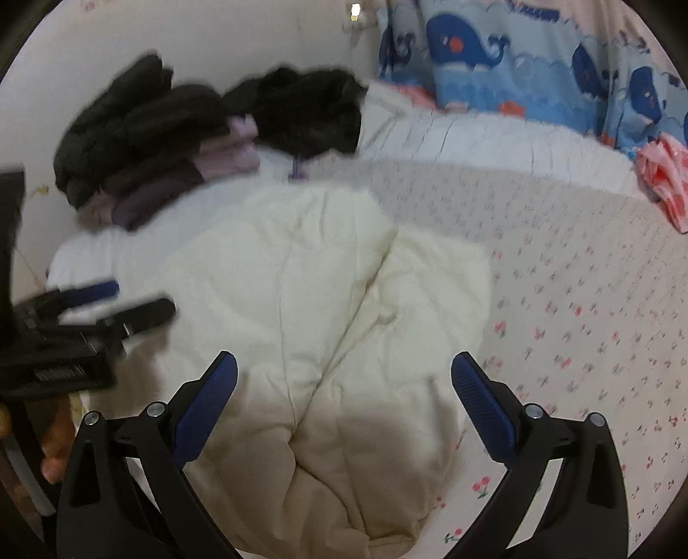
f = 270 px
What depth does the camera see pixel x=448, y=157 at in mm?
539
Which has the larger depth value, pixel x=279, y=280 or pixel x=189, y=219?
pixel x=189, y=219
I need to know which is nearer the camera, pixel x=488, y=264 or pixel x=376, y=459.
pixel x=376, y=459
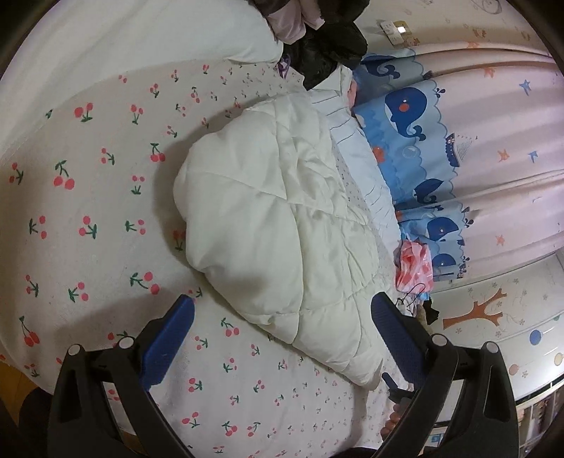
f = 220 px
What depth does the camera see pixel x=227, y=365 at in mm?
136
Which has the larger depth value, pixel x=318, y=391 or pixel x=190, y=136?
pixel x=318, y=391
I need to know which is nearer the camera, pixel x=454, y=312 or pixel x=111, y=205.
pixel x=111, y=205
